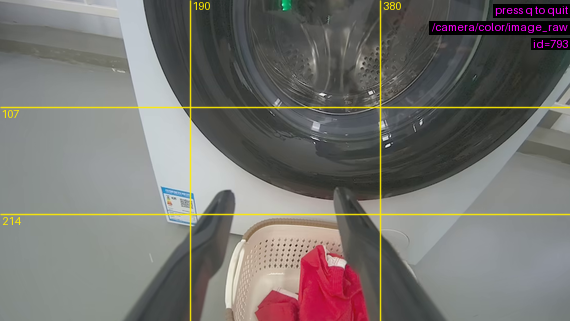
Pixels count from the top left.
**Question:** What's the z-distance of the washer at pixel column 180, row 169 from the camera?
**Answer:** 0.459 metres.

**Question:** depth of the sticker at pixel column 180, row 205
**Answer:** 0.520 metres.

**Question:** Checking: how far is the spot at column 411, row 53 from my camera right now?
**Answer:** 0.336 metres.

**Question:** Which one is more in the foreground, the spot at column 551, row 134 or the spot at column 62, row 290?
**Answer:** The spot at column 62, row 290.

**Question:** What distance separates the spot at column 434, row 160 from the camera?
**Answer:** 0.368 metres.

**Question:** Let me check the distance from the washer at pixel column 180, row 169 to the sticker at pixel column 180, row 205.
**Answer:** 0.103 metres.

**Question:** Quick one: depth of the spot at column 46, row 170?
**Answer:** 0.603 metres.

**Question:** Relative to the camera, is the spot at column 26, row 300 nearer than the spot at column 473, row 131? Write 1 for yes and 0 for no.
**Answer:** 0

